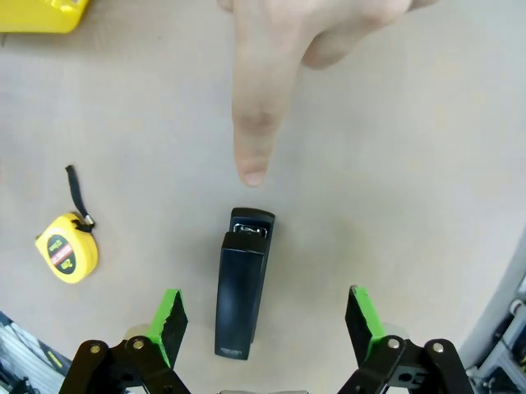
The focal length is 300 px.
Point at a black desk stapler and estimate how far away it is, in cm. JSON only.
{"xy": [245, 248], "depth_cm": 17.5}
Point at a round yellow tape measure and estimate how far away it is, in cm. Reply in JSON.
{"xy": [66, 245], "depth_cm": 22.0}
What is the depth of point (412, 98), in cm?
19.9
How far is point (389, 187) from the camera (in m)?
0.22
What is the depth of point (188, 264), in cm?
24.0
